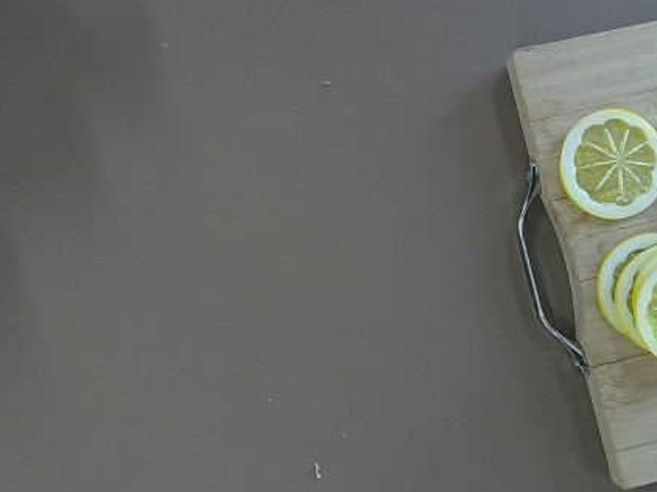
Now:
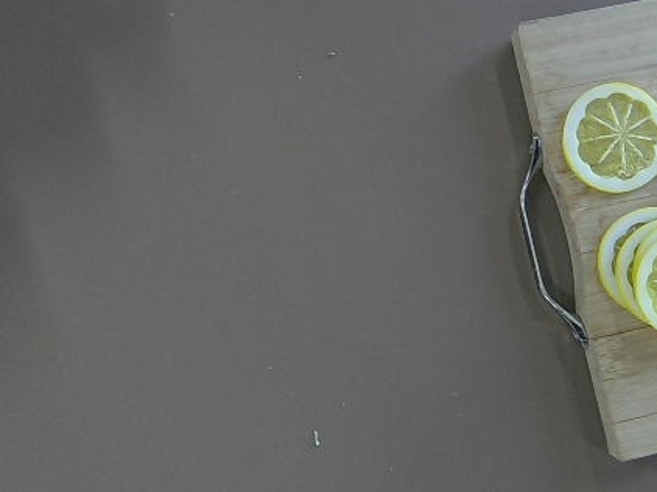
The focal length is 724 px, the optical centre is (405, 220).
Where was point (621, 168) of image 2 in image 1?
[620, 195]
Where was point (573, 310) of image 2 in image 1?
[574, 338]
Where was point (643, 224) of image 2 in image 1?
[642, 251]
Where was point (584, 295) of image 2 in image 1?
[584, 322]
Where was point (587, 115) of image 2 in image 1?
[584, 142]
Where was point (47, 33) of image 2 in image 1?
[39, 66]
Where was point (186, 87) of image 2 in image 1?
[180, 119]
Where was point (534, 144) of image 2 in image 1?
[532, 171]
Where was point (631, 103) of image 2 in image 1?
[628, 129]
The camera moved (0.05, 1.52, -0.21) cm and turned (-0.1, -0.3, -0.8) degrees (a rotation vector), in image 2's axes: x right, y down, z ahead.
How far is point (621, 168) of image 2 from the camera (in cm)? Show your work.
Same point in image 1: (620, 195)
Lens distortion: small
With the camera's turn undone = (620, 195) rotated by (0.1, 0.3, 0.8) degrees = (624, 197)
Parallax in y = 197 - 168 = 29 px
Pixels from centre = 197 - 220 = -23 px
Depth = (focal length * move down - pixels from centre * move ahead) / parallax = (724 * 1.52 - (-23) * (-0.21)) / 29 = (1100.48 - 4.83) / 29 = 1095.65 / 29 = 37.8 cm
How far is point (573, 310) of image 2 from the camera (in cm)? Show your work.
Same point in image 1: (574, 338)
Lens distortion: small
With the camera's turn undone = (574, 338) rotated by (0.1, 0.3, 0.8) degrees = (576, 339)
Parallax in y = 339 - 310 = 29 px
Pixels from centre = 339 - 220 = 119 px
Depth = (focal length * move down - pixels from centre * move ahead) / parallax = (724 * 1.52 - 119 * (-0.21)) / 29 = (1100.48 - (-24.99)) / 29 = 1125.47 / 29 = 38.8 cm
